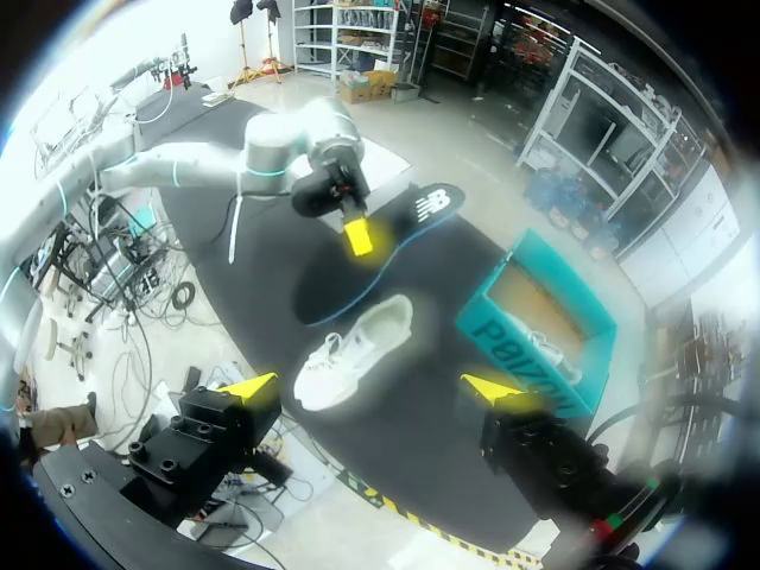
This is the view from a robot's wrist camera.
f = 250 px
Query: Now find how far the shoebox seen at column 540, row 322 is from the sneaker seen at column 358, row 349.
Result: 52.7 cm
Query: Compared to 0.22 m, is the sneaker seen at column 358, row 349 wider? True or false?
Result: false
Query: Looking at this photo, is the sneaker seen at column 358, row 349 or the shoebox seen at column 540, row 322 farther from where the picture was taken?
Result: the shoebox
